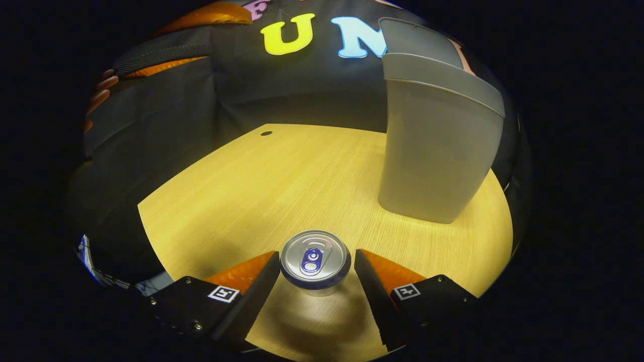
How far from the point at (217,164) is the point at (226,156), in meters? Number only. 0.06
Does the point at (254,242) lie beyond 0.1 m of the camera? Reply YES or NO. YES.
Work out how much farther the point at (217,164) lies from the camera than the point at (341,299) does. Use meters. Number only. 0.30
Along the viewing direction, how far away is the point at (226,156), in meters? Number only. 0.51
